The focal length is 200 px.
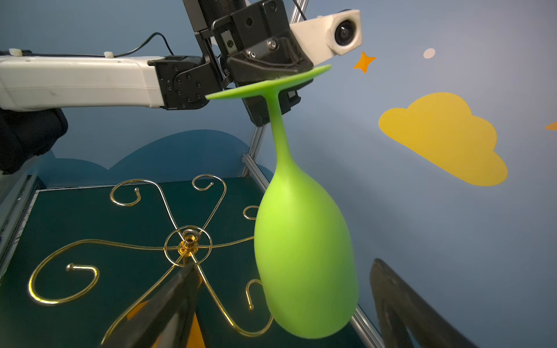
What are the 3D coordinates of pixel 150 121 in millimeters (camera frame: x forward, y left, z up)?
(696, 466, 125)

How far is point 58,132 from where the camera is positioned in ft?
0.95

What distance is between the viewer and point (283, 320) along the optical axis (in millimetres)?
141

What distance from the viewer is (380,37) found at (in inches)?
20.35

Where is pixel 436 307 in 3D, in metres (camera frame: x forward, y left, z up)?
(0.435, -0.347, -0.311)

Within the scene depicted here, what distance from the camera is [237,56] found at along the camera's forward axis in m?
0.18

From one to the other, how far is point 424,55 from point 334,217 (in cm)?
49.4

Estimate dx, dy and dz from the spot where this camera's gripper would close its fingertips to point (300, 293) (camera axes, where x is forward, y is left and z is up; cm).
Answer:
(3.4, -1.4, -3.2)

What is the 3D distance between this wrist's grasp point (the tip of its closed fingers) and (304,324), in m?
0.07

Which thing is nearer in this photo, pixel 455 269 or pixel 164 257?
pixel 455 269

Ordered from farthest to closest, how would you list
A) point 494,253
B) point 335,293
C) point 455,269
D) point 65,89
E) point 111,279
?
point 111,279 > point 455,269 > point 494,253 > point 65,89 > point 335,293

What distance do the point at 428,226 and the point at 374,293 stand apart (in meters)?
0.46

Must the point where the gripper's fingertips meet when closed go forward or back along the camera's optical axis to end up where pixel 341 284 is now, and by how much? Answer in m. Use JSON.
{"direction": "forward", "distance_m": 0.037}

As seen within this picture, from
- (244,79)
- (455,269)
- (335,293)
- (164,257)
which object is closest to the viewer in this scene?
(335,293)

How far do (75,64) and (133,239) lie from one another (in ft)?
1.60

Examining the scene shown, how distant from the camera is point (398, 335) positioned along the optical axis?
2.85 inches

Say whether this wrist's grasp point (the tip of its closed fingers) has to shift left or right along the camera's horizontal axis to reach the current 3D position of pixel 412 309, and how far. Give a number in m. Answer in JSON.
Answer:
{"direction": "right", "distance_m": 0.046}

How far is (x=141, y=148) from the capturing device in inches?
28.51

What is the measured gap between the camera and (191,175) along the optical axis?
2.933ft

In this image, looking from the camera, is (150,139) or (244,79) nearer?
(244,79)

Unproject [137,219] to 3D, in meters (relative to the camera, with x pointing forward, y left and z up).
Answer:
(0.606, 0.445, -0.175)

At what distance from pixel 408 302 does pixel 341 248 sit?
0.207 ft

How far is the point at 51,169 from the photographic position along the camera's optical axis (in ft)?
2.02

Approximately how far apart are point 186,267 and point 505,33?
0.57 meters

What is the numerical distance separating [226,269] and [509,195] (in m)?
0.66

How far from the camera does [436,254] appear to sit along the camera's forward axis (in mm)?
432

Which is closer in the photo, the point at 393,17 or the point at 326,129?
the point at 393,17
